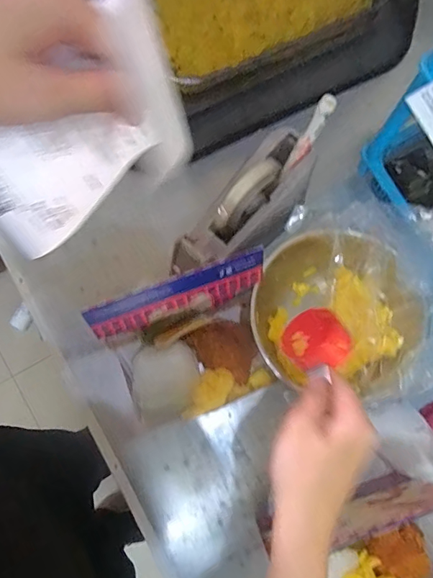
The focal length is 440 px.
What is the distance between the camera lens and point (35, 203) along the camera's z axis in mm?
251

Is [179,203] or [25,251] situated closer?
[25,251]

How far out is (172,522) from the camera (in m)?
0.48

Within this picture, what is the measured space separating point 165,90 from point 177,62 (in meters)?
0.43

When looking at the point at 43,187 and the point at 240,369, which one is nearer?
the point at 43,187

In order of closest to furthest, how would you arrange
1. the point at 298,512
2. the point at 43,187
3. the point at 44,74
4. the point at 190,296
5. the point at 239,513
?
the point at 44,74 → the point at 43,187 → the point at 298,512 → the point at 190,296 → the point at 239,513

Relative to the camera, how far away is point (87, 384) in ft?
1.73

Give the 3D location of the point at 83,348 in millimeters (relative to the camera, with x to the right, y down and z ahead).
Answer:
(-169, 77, 538)

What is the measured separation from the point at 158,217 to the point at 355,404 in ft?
1.23

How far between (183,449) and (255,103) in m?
0.48

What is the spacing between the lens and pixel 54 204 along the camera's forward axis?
256 millimetres

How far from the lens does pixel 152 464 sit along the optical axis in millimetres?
500

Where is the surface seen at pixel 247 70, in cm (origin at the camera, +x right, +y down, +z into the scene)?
(3.6, -27.2, 60.2)

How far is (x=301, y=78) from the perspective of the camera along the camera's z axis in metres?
0.66

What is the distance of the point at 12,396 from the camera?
1.20 meters

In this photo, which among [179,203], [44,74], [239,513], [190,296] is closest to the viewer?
[44,74]

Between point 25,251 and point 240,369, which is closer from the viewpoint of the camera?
point 25,251

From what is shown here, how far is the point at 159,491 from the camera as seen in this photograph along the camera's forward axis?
49.3 centimetres

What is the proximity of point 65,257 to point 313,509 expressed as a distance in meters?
0.43

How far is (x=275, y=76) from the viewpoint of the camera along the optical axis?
2.084 ft

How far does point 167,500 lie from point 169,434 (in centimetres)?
7.7

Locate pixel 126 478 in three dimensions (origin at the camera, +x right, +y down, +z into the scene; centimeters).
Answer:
(-10.8, 22.6, 49.5)

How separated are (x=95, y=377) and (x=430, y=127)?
0.43m
